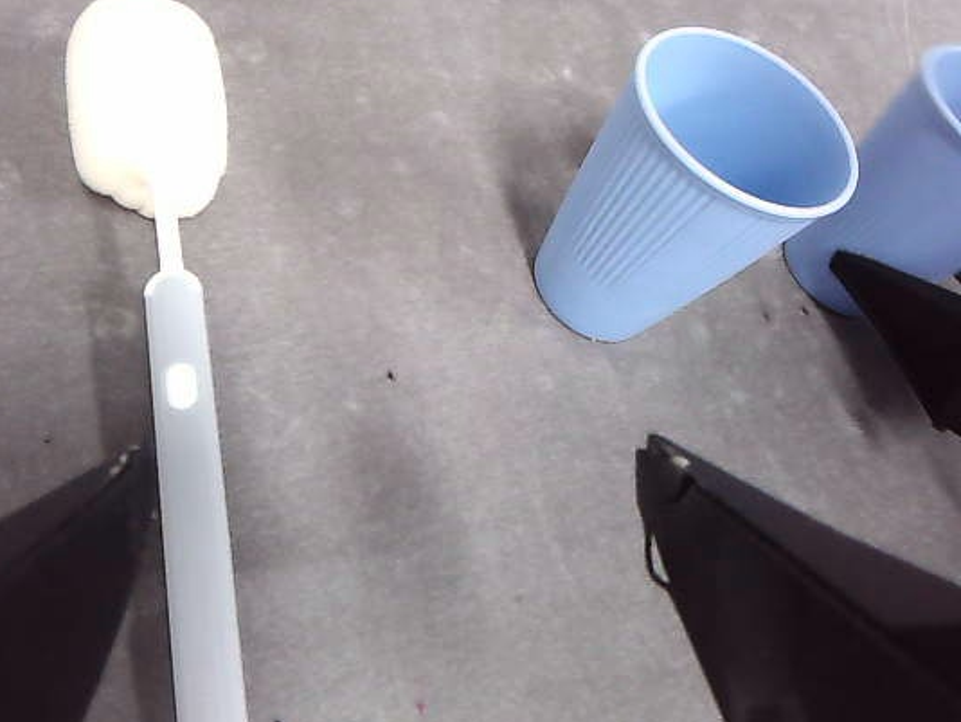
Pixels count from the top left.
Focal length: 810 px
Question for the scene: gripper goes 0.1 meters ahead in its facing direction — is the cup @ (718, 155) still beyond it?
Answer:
yep
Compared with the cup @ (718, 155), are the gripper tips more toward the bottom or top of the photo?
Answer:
bottom
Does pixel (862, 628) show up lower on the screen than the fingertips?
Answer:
yep
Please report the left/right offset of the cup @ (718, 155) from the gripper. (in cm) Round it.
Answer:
11 centimeters to the right
